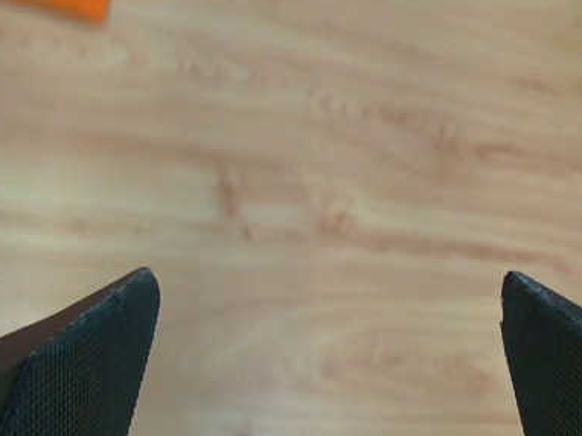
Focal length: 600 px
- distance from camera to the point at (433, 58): 532 millimetres
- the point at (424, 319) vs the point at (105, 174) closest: The point at (105, 174)
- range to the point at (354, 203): 475 millimetres
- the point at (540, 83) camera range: 574 millimetres
